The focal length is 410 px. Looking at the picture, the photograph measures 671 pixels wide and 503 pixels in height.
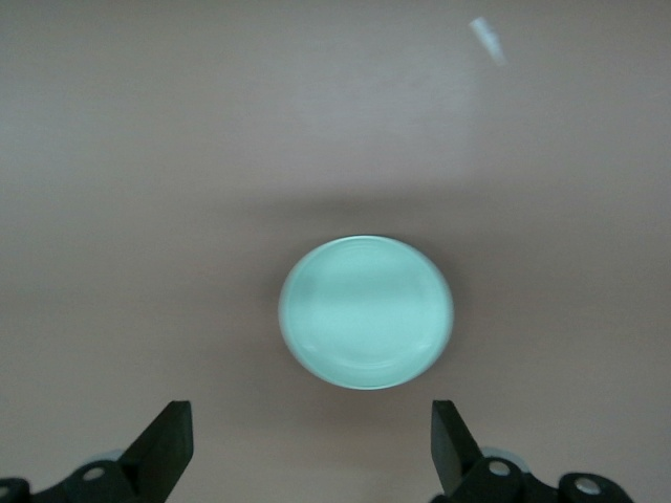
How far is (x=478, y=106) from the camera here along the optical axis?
43.2 centimetres

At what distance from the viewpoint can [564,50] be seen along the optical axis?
41.0cm

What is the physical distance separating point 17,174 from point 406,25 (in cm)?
49.3

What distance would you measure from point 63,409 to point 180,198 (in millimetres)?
376

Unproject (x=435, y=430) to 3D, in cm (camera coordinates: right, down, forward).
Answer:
(3.4, 6.1, 14.2)

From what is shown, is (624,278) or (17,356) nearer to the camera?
(624,278)

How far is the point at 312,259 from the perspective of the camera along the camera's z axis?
0.473 meters

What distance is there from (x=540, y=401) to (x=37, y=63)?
730 millimetres

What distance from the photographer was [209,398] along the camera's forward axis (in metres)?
0.561

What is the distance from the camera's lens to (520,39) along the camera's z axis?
1.349 ft

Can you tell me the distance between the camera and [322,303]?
0.502 metres

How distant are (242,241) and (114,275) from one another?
0.590 ft

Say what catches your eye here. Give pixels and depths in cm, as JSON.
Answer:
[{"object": "green plate", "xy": [366, 312], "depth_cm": 50.1}]

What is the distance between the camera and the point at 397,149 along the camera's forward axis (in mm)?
451

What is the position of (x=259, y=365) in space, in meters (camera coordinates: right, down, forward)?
(-0.105, 0.145, 0.540)

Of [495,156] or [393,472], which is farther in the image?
[393,472]

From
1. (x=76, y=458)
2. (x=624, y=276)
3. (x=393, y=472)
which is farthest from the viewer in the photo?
(x=76, y=458)

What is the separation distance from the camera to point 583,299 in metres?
0.478
